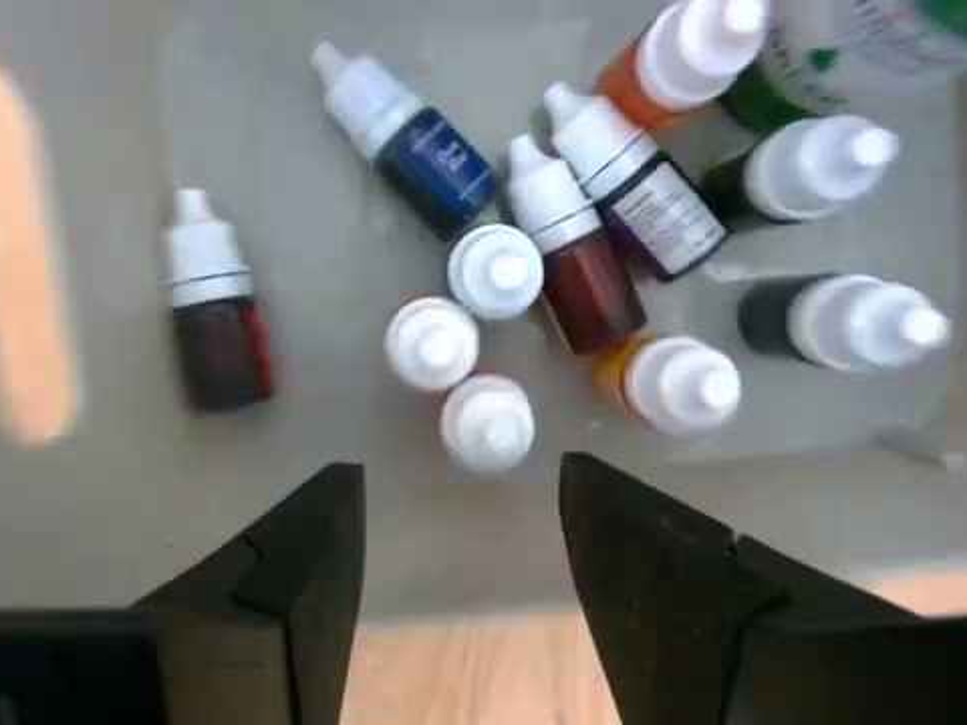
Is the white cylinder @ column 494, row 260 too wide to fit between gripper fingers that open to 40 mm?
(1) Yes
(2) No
2

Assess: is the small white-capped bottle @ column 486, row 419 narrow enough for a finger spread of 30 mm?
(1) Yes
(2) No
1

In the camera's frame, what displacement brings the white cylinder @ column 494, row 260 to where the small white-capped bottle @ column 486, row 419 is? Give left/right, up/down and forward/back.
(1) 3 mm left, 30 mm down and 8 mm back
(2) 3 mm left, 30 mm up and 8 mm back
1

